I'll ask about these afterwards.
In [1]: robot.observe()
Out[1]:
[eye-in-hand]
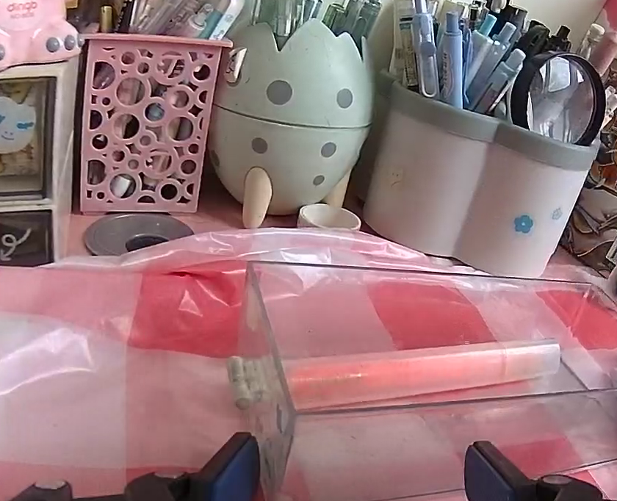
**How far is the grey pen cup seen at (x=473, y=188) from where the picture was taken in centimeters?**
29.4 cm.

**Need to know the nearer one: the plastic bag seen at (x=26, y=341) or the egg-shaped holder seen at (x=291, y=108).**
The plastic bag.

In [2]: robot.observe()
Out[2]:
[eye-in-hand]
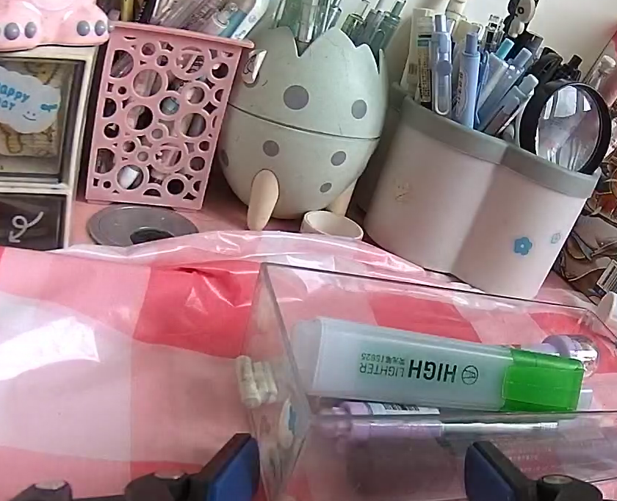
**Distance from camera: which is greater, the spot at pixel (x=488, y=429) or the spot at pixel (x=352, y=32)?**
The spot at pixel (x=352, y=32).

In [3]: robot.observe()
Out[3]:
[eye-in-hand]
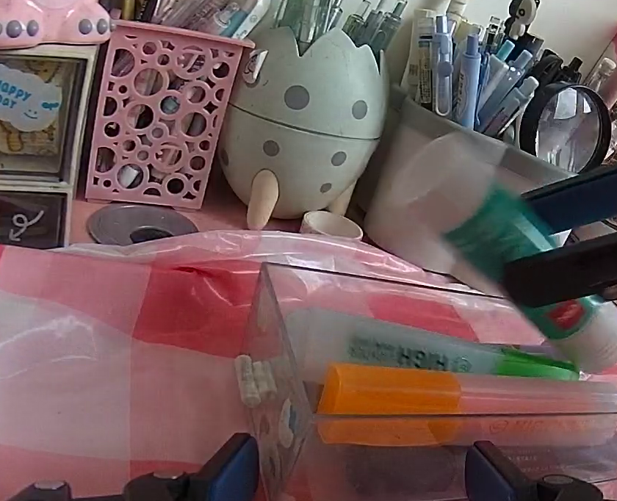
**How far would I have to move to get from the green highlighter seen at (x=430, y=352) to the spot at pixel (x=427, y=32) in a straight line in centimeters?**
19.1 cm.

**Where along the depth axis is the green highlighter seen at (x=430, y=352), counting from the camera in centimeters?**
17.7 cm.

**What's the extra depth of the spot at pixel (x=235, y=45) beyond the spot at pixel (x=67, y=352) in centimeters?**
10.2 cm.

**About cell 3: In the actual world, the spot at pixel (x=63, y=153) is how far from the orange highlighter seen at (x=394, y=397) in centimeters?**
14.2 cm.

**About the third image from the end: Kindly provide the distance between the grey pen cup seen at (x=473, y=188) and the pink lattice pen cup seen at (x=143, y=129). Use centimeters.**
18.2 cm.

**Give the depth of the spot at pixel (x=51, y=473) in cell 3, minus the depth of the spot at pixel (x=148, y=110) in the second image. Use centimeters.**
-15.0 cm.

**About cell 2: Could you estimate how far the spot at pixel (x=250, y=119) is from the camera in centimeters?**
28.5 cm.

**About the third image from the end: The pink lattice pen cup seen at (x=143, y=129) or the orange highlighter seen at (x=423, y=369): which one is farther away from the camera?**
The pink lattice pen cup.

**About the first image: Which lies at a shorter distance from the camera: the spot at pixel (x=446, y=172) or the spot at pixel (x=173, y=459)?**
The spot at pixel (x=173, y=459).

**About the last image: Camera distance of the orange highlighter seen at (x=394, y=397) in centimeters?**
14.6 cm.

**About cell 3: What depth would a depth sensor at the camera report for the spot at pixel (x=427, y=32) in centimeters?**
28.4 cm.

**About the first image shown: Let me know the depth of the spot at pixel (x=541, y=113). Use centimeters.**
29.1 cm.

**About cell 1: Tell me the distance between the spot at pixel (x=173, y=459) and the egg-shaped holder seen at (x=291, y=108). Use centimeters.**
18.2 cm.

